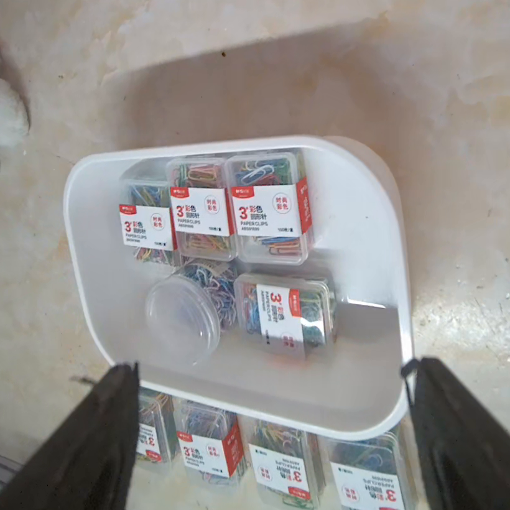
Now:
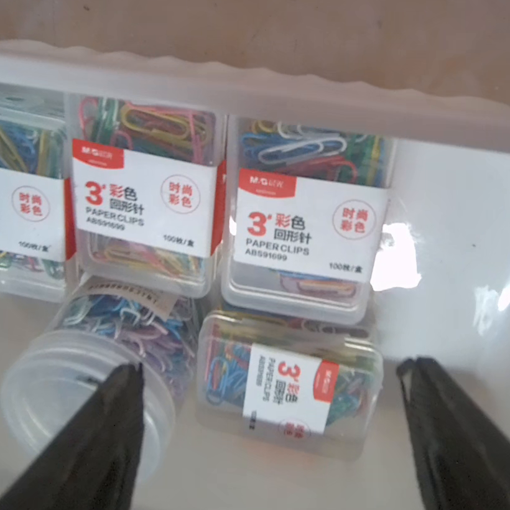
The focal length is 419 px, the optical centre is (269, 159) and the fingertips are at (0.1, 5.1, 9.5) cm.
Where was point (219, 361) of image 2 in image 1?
[247, 302]
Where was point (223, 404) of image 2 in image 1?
[253, 331]
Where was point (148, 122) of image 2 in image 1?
[199, 175]
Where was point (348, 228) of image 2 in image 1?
[280, 208]
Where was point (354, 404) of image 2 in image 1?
[318, 325]
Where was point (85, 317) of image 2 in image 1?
[180, 274]
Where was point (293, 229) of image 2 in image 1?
[258, 212]
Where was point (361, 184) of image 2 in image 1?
[281, 184]
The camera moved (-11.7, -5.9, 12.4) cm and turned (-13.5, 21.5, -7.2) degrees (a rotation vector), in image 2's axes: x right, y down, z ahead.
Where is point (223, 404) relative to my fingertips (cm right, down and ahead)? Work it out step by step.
In image 1: (253, 331)
Lens distortion: small
With the camera's turn undone = (253, 331) rotated by (13.5, -21.5, 7.2) degrees = (75, 220)
Disparity in y = 220 − 404 = -184 px
Pixels from centre = 220 − 159 = 61 px
Depth = (focal length × move down − pixels from centre × move ahead) ÷ disparity = (419 × (-5.9) − 61 × 12.4) ÷ (-184) = (-2472.1 − 756.4) ÷ (-184) = -3228.5 ÷ (-184) = 17.5 cm
Right of the camera ≈ -2.0 cm
Down from the camera ≈ 9.5 cm
From the fingertips = (right, down, depth) − fingertips = (-2.0, 9.5, 17.5) − (0.1, 5.1, 9.5) = (-2.1, 4.4, 8.0) cm
If I closed now, would that point be between the fingertips? no
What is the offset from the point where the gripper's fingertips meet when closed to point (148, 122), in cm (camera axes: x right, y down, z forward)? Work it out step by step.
In image 1: (199, 175)
Lens distortion: small
With the camera's turn undone = (199, 175) rotated by (13.5, -21.5, 7.2) degrees = (18, 47)
Disparity in x = 18 − 148 = -130 px
Pixels from centre = 18 − 269 = -251 px
Depth = (focal length × move right − pixels from centre × move ahead) ÷ disparity = (419 × (-11.7) − (-251) × 12.4) ÷ (-130) = (-4902.3 − (-3112.4)) ÷ (-130) = -1789.9 ÷ (-130) = 13.8 cm
Right of the camera = (x − centre x) × depth ÷ focal length = (148 − 269) × 13.8 ÷ 419 = -4.0 cm
Down from the camera = (y − centre y) × depth ÷ focal length = (122 − 159) × 13.8 ÷ 419 = -1.2 cm
From the fingertips = (right, down, depth) − fingertips = (-4.0, -1.2, 13.8) − (0.1, 5.1, 9.5) = (-4.1, -6.3, 4.3) cm
If I closed now, would that point be between the fingertips? no
